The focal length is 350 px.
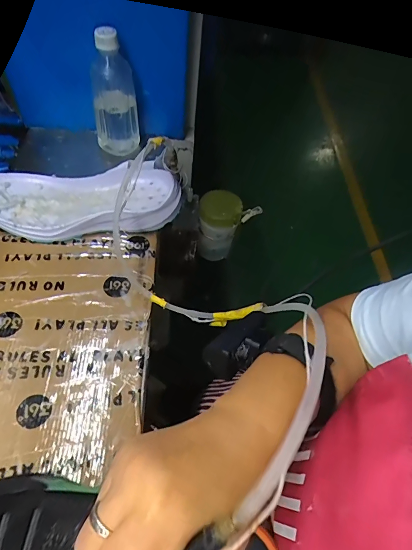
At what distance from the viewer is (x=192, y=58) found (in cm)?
55.2

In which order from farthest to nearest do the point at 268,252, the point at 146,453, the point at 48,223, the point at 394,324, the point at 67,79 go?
1. the point at 268,252
2. the point at 67,79
3. the point at 48,223
4. the point at 394,324
5. the point at 146,453

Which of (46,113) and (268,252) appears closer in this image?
(46,113)

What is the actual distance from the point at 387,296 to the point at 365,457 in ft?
0.436

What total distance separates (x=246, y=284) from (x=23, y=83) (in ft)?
4.264

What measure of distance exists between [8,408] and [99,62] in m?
0.456

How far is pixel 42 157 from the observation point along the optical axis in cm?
57.5

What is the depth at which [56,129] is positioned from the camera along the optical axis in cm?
61.2

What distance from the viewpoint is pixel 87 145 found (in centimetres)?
60.5

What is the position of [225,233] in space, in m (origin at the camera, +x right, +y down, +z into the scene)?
(0.035, -0.074, 0.635)

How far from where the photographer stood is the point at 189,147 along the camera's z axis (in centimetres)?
66.6

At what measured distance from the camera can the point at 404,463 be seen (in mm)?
187

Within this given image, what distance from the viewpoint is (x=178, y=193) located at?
483mm

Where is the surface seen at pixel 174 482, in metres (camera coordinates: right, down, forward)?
(-0.014, 0.094, 0.160)

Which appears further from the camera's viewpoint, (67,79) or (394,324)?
(67,79)

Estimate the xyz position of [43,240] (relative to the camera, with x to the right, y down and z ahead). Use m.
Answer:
(-0.220, -0.046, 0.475)

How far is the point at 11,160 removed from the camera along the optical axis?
2.007 ft

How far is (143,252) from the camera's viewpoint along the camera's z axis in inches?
19.22

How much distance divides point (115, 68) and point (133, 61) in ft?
0.173

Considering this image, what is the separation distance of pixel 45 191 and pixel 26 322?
20.0 cm

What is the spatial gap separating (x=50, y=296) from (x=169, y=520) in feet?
1.141

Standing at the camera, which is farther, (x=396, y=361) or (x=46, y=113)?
(x=46, y=113)

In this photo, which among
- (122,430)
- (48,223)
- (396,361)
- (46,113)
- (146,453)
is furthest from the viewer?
(46,113)
